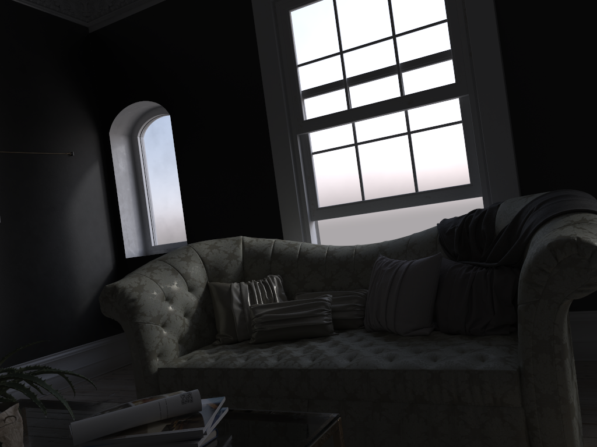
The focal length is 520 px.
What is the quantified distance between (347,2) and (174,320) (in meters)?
2.72

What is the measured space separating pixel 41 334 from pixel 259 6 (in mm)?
3384

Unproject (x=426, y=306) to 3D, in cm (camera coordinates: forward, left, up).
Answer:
(285, -71, -40)

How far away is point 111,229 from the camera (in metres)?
5.35

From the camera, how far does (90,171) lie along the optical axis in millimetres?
5194

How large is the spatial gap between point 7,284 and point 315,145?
281cm

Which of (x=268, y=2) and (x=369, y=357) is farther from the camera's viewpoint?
(x=268, y=2)

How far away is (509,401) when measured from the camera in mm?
2121

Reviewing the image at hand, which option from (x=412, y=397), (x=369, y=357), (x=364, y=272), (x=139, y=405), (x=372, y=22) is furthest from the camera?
(x=372, y=22)

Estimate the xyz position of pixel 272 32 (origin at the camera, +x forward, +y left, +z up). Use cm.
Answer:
(424, 21, 166)

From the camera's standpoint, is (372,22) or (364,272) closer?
(364,272)

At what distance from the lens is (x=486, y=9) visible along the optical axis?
3.49 meters

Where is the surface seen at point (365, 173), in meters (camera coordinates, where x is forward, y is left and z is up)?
(4.06, -0.52, 0.47)

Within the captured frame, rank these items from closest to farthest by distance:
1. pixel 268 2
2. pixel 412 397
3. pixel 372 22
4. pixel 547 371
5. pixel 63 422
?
pixel 63 422 < pixel 547 371 < pixel 412 397 < pixel 372 22 < pixel 268 2

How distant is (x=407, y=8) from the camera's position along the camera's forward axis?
12.4 feet

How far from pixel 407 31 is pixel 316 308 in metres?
2.15

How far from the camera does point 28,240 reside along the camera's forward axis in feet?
14.8

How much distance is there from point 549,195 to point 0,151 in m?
4.22

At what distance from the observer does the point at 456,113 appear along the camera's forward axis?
3.72 meters

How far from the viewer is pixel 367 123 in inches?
159

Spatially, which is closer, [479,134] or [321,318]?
[321,318]

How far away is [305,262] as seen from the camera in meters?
3.63

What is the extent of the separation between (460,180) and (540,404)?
200 cm
